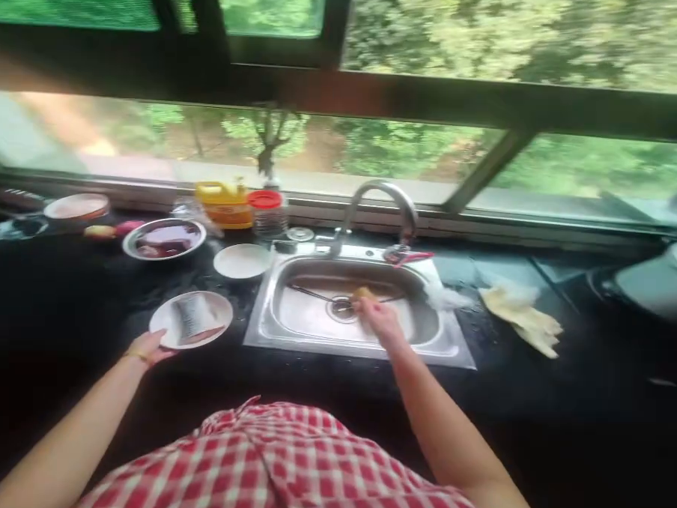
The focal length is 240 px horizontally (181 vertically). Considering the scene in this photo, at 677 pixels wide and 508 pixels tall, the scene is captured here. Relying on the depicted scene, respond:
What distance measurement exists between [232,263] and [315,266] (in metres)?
0.273

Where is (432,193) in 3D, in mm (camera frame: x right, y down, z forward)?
(306, -270, 844)

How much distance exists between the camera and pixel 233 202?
1.951ft

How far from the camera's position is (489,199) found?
81.7 cm

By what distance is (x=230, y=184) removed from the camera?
0.613m

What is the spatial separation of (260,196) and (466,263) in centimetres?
68.6

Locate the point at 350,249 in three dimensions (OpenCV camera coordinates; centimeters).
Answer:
(3.5, -2.1, 75.9)

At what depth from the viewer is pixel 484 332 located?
69.5 centimetres

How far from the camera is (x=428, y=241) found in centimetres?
90.8

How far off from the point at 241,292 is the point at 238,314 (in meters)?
0.075

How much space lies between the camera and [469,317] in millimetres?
692

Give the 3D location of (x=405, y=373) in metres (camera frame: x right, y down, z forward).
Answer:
(0.095, 0.233, 0.382)

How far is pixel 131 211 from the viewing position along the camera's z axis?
720 millimetres

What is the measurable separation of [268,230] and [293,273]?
21.1 centimetres

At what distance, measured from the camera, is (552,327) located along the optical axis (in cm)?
70.4

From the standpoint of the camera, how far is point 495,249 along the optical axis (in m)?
0.921

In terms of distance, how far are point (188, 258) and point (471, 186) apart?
84.6cm

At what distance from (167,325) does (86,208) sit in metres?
0.564
